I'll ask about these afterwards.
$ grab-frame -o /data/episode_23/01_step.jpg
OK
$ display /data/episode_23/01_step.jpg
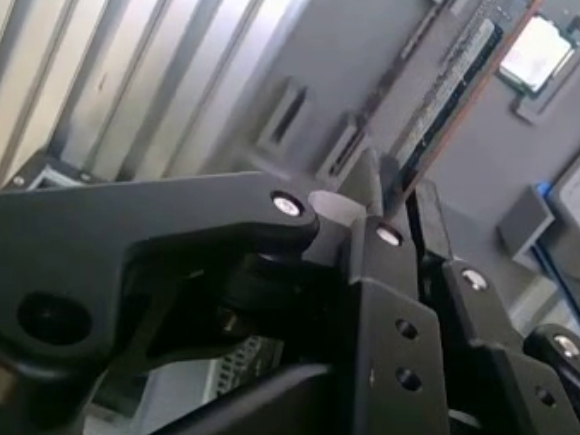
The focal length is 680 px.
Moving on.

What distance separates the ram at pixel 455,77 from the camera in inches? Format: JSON {"result_in": 5.4}
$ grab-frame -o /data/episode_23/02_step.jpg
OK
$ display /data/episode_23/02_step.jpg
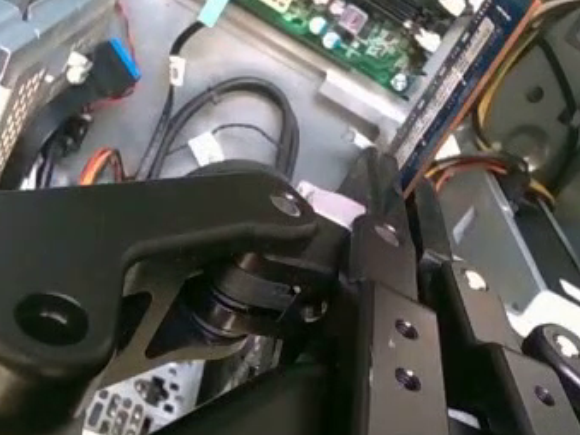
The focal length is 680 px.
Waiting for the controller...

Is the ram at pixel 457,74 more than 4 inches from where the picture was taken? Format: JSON {"result": true}
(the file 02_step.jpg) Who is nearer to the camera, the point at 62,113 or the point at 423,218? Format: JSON {"result": "point at 423,218"}
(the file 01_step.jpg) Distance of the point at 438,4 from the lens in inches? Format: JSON {"result_in": 12.9}
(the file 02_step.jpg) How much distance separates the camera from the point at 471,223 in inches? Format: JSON {"result_in": 12.6}
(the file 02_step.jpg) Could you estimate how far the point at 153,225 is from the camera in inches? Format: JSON {"result_in": 3.5}
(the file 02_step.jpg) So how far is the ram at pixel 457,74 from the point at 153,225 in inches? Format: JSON {"result_in": 3.1}
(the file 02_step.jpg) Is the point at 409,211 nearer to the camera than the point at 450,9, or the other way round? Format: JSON {"result": "point at 409,211"}
